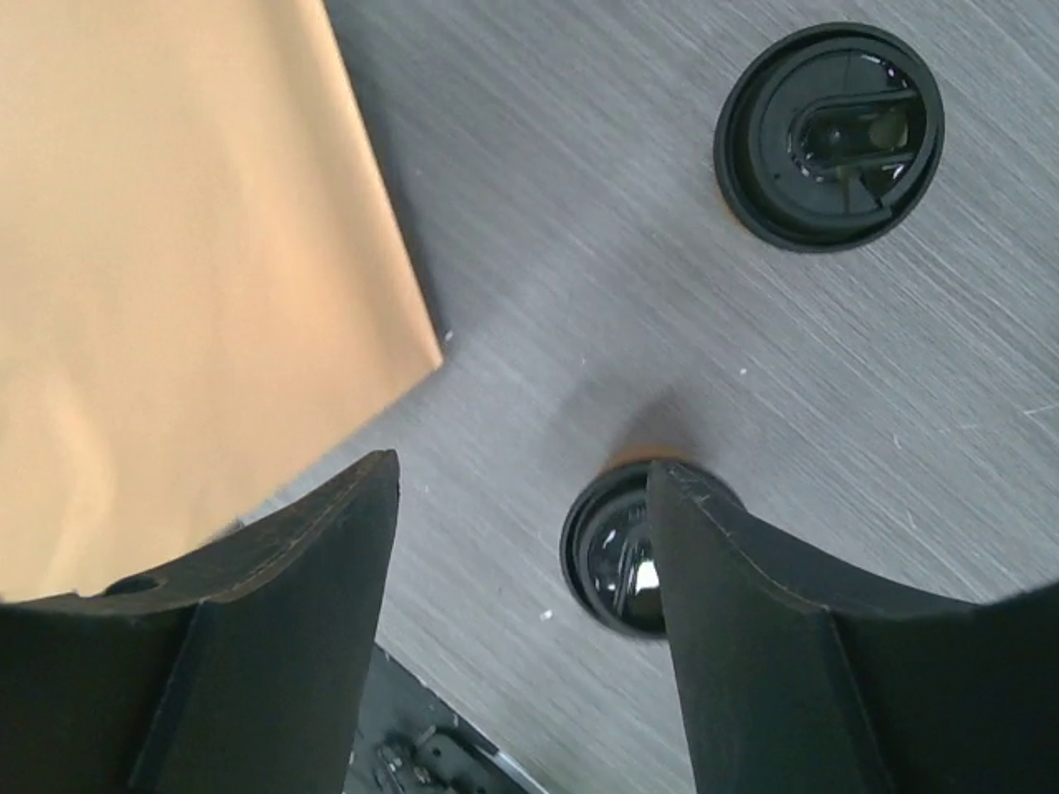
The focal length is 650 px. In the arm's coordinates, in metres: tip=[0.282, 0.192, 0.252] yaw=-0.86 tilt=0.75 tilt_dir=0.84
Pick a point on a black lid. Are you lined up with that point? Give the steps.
Black lid: pixel (829, 139)
Going straight down, the gripper lands at: (577, 376)
Offset right in the picture ≈ 0.103 m
Offset up in the picture ≈ 0.106 m
Picture right, in the arm's axes = (cos(yaw), sin(yaw)) = (cos(-0.86), sin(-0.86)) = (0.652, -0.758)
Picture up, in the arm's axes = (-sin(yaw), cos(yaw)) = (0.758, 0.652)
Move = offset right × picture right + offset up × picture up = 0.103 × (0.652, -0.758) + 0.106 × (0.758, 0.652) = (0.148, -0.009) m
New position = tip + move = (0.282, 0.192) + (0.148, -0.009) = (0.430, 0.183) m
Distance to move = √(0.148² + (-0.009)²) = 0.148 m
Lined up (within 0.02 m)? 0.148 ≥ 0.02, so no
